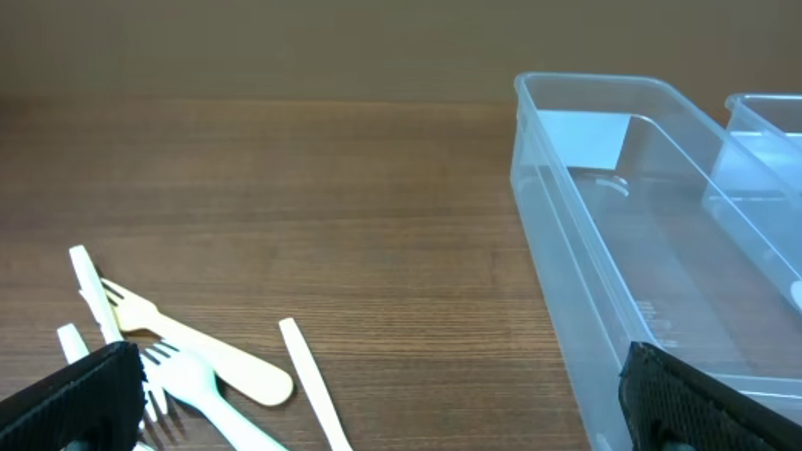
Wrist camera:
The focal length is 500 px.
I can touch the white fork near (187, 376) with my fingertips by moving 10.5 cm left, 13.5 cm down and 12.5 cm forward.
